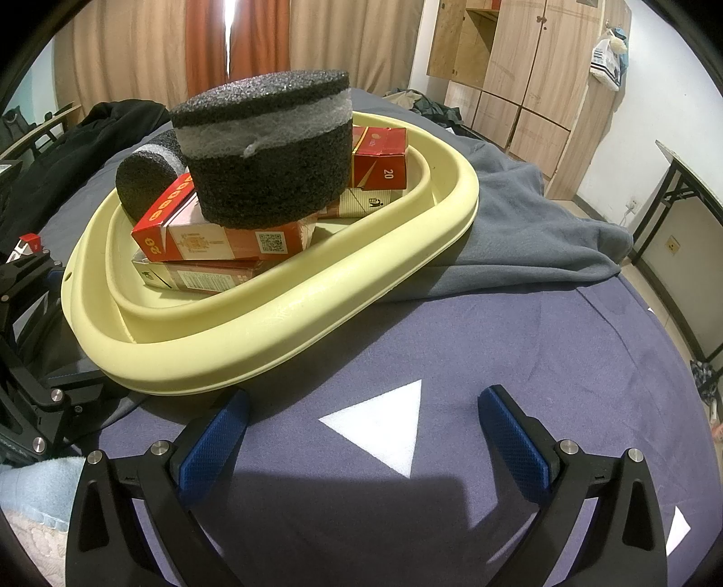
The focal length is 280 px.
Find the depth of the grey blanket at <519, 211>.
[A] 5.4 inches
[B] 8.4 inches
B
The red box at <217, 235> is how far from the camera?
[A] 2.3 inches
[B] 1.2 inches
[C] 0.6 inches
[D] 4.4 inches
D
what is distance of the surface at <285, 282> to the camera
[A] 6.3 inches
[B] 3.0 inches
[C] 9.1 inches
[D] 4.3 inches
D
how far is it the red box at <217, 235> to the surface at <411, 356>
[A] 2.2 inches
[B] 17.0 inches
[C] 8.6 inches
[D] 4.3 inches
D
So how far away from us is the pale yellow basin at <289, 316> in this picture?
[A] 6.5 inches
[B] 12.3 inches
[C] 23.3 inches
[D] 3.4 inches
D
